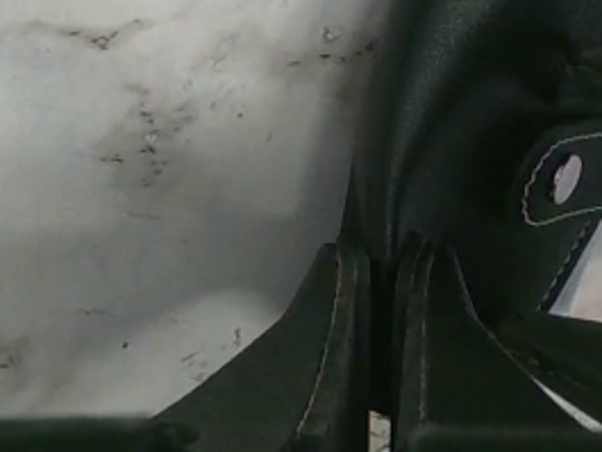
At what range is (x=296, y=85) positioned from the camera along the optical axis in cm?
15.2

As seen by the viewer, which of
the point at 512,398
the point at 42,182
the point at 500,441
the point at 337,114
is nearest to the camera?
the point at 500,441

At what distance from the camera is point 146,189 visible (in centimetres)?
14.6

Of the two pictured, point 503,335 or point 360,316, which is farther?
point 503,335

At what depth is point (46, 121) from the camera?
13.4cm

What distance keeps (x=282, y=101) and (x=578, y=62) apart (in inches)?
2.04

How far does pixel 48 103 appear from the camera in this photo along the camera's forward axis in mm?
133

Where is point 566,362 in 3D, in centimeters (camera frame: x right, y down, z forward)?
(4.6, 2.4, 15.2)

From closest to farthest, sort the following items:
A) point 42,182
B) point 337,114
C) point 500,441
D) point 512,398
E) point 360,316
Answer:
1. point 500,441
2. point 512,398
3. point 360,316
4. point 42,182
5. point 337,114

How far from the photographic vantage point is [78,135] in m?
0.137

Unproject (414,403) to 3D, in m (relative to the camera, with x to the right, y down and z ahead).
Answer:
(0.011, 0.016, 0.082)

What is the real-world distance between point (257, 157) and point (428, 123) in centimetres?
3.1

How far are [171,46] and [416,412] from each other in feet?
0.262

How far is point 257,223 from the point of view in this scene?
15.9 cm

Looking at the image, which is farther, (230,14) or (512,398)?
(230,14)

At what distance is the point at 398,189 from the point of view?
0.455 ft

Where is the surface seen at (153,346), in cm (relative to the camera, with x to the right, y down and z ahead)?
(-2.4, 2.0, 15.7)

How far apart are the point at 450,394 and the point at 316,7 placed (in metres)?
0.084

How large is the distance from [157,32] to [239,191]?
3.1cm

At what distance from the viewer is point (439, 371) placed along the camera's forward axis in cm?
9.0

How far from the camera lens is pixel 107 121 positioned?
0.455 feet
